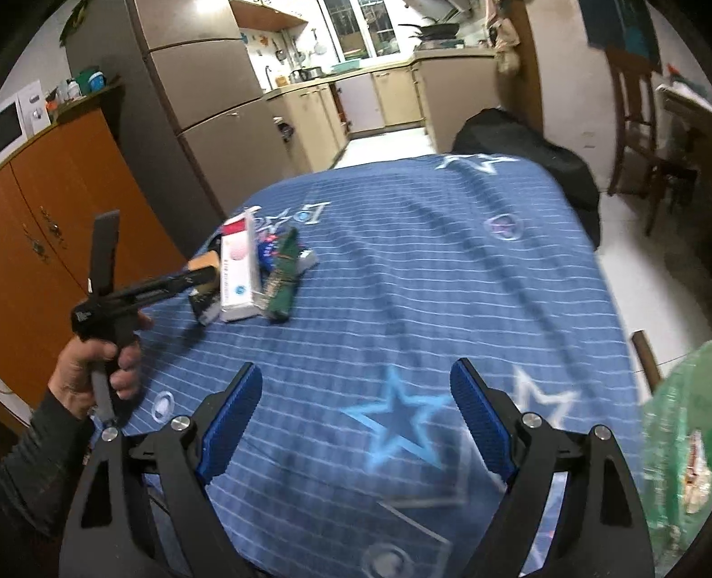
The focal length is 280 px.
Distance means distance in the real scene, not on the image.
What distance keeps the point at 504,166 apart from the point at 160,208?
118.4cm

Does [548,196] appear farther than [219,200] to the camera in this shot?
No

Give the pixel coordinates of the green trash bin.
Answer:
(680, 448)

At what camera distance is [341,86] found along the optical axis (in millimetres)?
2494

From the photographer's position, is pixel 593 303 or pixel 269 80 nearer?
pixel 593 303

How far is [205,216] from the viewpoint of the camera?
0.934 meters

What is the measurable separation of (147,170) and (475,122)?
1.529 m

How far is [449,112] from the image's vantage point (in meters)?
1.305

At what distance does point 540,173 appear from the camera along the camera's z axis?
12.87 inches

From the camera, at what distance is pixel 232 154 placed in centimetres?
93.3

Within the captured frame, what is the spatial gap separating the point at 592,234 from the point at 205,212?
158.1 centimetres

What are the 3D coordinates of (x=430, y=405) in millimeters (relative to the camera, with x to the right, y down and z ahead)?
(47, 74, 161)

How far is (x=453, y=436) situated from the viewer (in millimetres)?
142

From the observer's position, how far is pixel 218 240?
13.97 inches

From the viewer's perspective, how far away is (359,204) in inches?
14.93

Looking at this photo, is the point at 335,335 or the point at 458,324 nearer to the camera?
the point at 458,324

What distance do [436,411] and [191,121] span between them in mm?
1076

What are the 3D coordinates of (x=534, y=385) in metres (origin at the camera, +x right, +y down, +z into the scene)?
(0.116, 0.062, 0.145)
